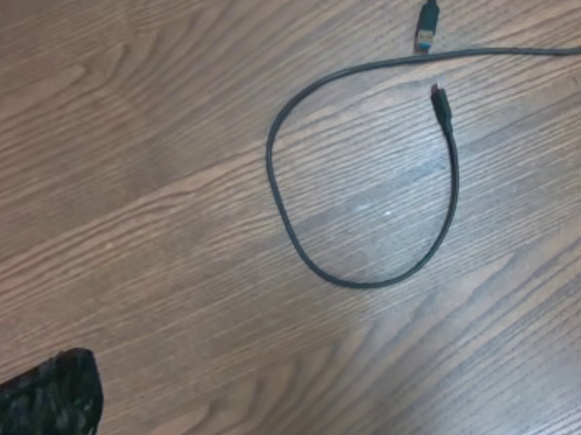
Question: vertical gripper-frame offset to the small plug @ column 430, row 10? Measure in cm. Format: JSON Count down as positive.
Answer: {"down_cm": -1.5}

Question: In this wrist-cam shot, is the small plug @ column 430, row 10 on the left or the right side of the fingers? Format: JSON
Answer: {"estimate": "right"}

Question: Advance the TCP 16 cm along its approach direction: would it remain short of the small plug @ column 430, row 10? Format: JSON
Answer: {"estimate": true}

